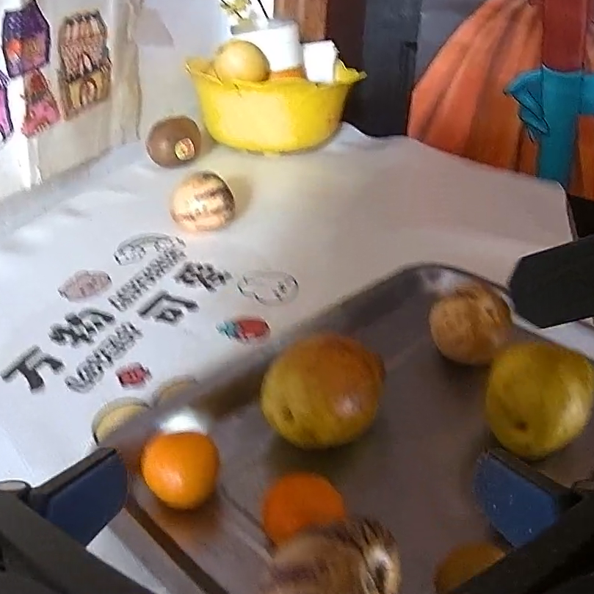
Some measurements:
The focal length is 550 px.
Switching this landscape shot to portrait by rotating it 90 degrees to the right, is the brown fruit located at <175, 141> above or below the framed painting?
Above
If a ripple spread out evenly in all directions from the camera, which object would it pass first, the framed painting or the tan striped fruit located at <470, 321>?
The tan striped fruit
If the image were rotated by 180 degrees, would the framed painting lie to the right or left of the big yellow-brown fruit located at <321, 390>?
Left
If this photo were rotated 180 degrees, would the metal tray located at <413, 466> end up left of centre?
Yes
Were the two exactly the same model, which would appear tinier in this gripper's view, the framed painting or the yellow fruit located at <540, 398>?
The framed painting
In pixel coordinates with the origin at the top-left and y increasing downward, which has the smaller y value: the brown fruit located at <175, 141> or the framed painting?
The framed painting
